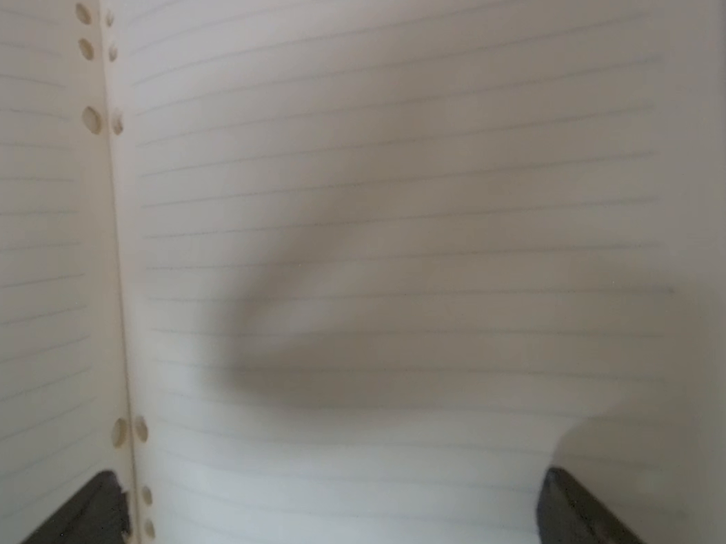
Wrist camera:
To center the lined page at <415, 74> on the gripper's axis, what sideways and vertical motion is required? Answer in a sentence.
The alignment correction needed for the lined page at <415, 74> in the gripper frame is 2.2 centimeters to the right and 7.2 centimeters up.

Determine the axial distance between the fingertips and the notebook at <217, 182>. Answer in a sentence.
The gripper's remaining advance to be level with the notebook at <217, 182> is 5.5 centimeters.

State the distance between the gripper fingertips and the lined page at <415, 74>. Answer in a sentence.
Right now, the lined page at <415, 74> is 8.9 centimeters from the gripper tips.

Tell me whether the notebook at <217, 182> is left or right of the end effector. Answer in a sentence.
For alignment with the notebook at <217, 182>, the direction of travel is left.

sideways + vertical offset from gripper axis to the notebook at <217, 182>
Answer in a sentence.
To center the notebook at <217, 182> on the tool axis, the gripper moves 2.7 centimeters to the left and 4.5 centimeters up.

